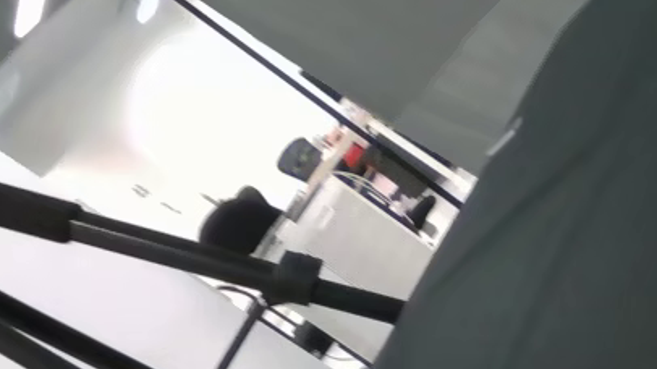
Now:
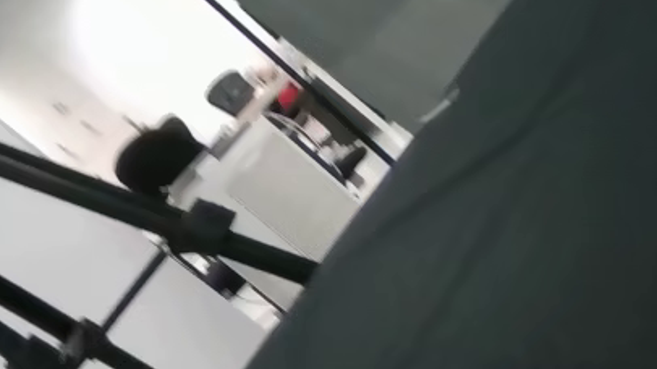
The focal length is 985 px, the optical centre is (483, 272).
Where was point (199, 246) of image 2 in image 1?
[292, 296]
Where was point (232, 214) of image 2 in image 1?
[319, 262]
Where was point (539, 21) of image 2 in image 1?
[594, 41]
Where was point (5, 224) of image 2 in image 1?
[103, 305]
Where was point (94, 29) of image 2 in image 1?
[165, 114]
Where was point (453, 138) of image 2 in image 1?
[524, 162]
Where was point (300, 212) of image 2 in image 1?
[378, 263]
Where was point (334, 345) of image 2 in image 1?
out of view
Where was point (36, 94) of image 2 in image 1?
[117, 182]
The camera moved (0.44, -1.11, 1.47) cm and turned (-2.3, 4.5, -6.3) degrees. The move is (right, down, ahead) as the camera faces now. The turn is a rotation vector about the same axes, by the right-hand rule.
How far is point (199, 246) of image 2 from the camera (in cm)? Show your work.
Match in image 1: (292, 296)
Lens distortion: small
Corrected for the turn = (292, 296) rotated by (2.3, -4.5, 6.3) degrees = (211, 231)
Shift in y = 231 - 246 = -15 px
Pixels from centre = 231 - 272 = -41 px
Depth = (focal length × move down - pixels from centre × move ahead) / shift = (985 × (-1.11) - (-41) × 1.47) / (-15) = (-1093.35 - (-60.27)) / (-15) = -1033.08 / (-15) = 68.9 cm
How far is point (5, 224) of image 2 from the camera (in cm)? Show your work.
Match in image 1: (103, 305)
Lens distortion: small
Corrected for the turn = (103, 305) rotated by (2.3, -4.5, 6.3) degrees = (12, 218)
Shift in x = 12 - 5 = 7 px, too small to triangulate
Estimated depth ≈ 195.3 cm
